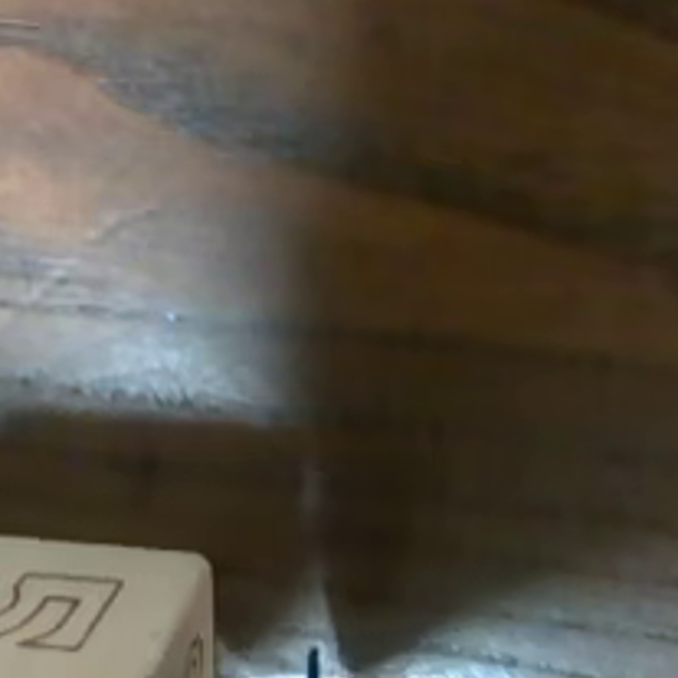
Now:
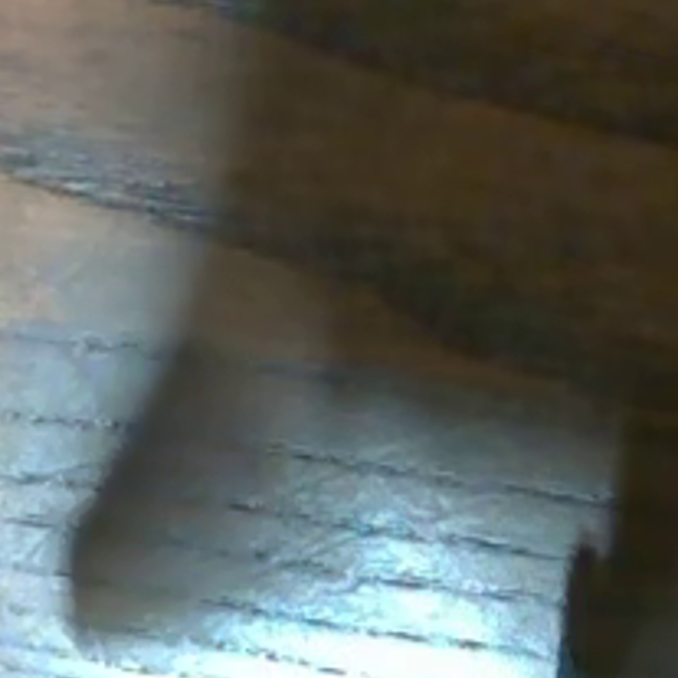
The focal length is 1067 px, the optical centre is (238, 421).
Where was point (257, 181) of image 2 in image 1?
[545, 162]
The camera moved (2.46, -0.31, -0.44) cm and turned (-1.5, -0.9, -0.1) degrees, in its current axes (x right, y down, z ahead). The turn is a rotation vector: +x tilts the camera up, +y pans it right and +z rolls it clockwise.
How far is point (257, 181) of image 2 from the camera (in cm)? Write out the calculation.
Match in image 1: (545, 162)
Lens distortion: small
With the camera's turn undone = (545, 162) rotated by (1.5, 0.9, 0.1) degrees = (566, 131)
Disparity in x = 566 - 257 = 309 px
Pixels from centre = 566 - 238 = 328 px
Depth = (focal length * move right - pixels from centre * move ahead) / disparity = (1067 * 2.46 - 328 * (-0.44)) / 309 = (2624.82 - (-144.32)) / 309 = 2769.14 / 309 = 9.0 cm
